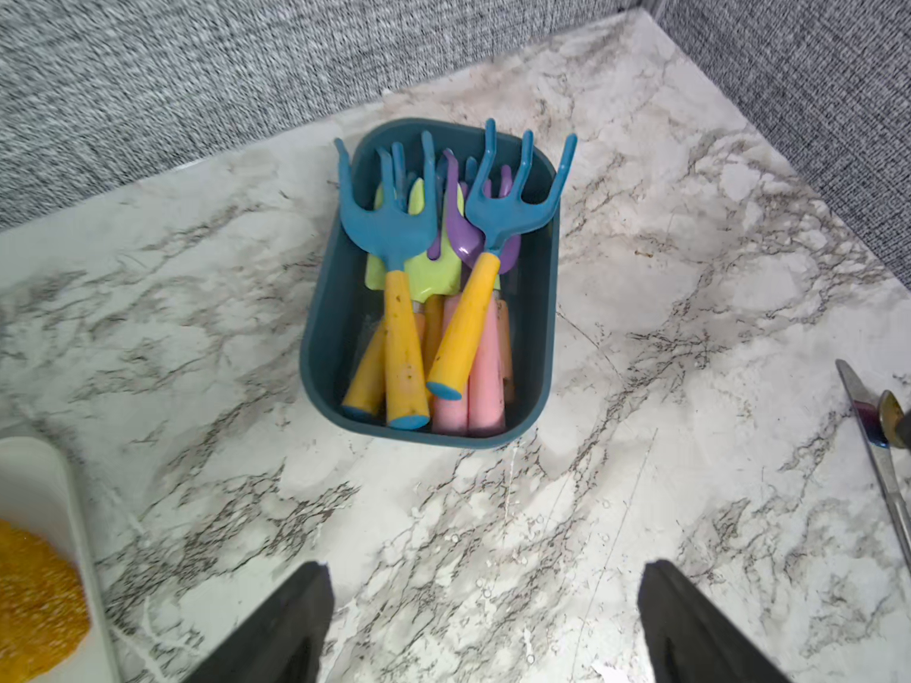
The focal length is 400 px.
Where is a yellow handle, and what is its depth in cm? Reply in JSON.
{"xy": [452, 365], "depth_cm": 24.5}
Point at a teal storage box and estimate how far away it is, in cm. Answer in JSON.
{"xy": [345, 312], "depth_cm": 29.1}
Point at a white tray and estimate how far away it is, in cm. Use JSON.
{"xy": [8, 478], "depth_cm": 25.8}
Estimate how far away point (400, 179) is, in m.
0.311
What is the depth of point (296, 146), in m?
0.372
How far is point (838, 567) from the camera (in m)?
0.306
